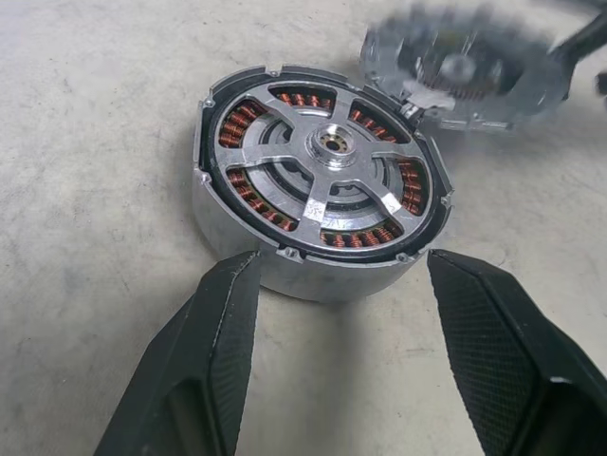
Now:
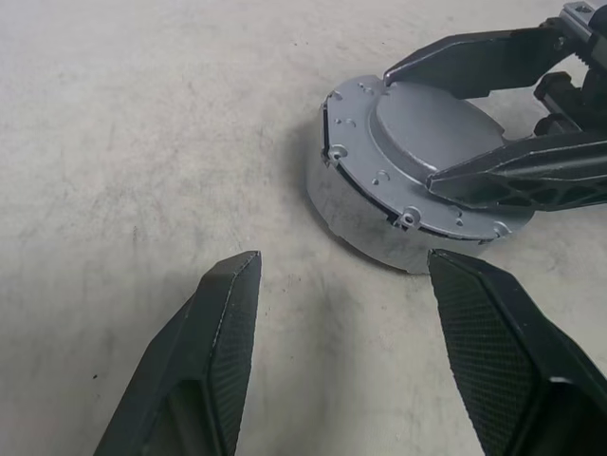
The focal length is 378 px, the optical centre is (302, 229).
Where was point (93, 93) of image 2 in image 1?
out of view
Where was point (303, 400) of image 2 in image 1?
out of view
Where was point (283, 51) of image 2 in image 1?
[188, 33]
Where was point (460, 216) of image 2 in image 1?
moved
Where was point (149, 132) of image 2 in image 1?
[6, 147]
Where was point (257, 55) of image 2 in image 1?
[155, 39]
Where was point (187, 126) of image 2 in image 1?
[59, 135]
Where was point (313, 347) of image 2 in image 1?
hidden
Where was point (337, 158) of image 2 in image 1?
moved
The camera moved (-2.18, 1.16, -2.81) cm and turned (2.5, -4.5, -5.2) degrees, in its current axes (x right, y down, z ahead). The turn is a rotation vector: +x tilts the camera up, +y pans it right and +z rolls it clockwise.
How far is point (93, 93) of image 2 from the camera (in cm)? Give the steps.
Match in image 1: out of view, so can't triangulate
Depth ≈ 17.4 cm
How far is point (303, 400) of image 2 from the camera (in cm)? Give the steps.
Match in image 1: out of view, so can't triangulate
Depth ≈ 11.8 cm
